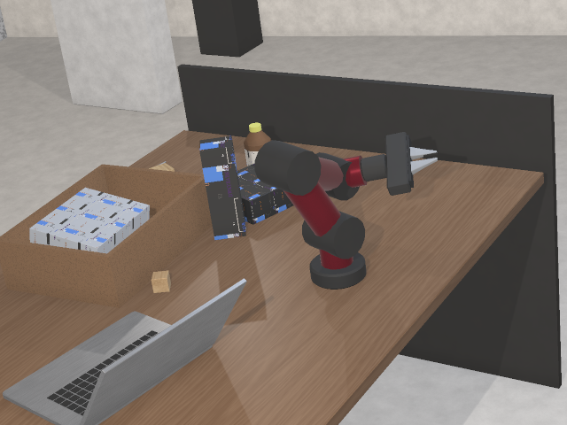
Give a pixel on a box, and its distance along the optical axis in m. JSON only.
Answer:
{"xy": [222, 188], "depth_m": 2.611}

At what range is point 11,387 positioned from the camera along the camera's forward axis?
220.0 cm

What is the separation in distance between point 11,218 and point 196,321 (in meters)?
2.554

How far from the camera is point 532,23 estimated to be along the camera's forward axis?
5558 mm

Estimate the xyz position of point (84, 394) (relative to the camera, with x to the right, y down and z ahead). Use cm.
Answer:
(-36.0, 33.0, 214.6)

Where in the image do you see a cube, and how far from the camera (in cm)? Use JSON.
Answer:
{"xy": [160, 282], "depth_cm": 246.7}

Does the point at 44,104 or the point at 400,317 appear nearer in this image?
the point at 400,317

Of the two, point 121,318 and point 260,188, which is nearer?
point 121,318

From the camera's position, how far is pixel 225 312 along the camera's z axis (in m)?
2.160

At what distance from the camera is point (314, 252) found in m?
2.553

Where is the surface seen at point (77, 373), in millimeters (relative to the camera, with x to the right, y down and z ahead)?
(-385, 301, 2216)

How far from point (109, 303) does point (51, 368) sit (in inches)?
9.77

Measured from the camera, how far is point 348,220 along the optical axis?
2.352m

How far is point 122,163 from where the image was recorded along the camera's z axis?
4806 mm

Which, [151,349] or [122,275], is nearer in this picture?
[151,349]

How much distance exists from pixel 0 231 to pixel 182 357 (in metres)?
2.366

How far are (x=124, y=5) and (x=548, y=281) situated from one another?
275.5cm

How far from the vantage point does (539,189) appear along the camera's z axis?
9.294 feet

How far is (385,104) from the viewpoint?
9.703 feet
